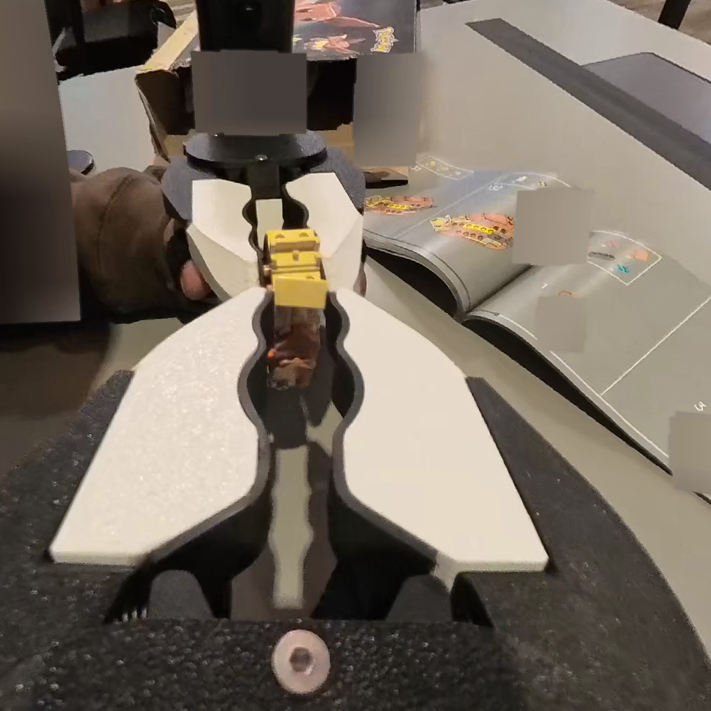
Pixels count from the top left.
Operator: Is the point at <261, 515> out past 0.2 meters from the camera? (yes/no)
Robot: no
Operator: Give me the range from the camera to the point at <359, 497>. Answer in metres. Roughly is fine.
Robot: 0.07 meters
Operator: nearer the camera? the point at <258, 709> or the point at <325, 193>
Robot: the point at <258, 709>
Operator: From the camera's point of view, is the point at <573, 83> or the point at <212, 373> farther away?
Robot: the point at <573, 83>
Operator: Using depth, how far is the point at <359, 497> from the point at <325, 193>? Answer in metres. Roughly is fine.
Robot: 0.17 meters
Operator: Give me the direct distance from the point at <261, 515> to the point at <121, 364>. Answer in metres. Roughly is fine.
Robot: 0.28 meters
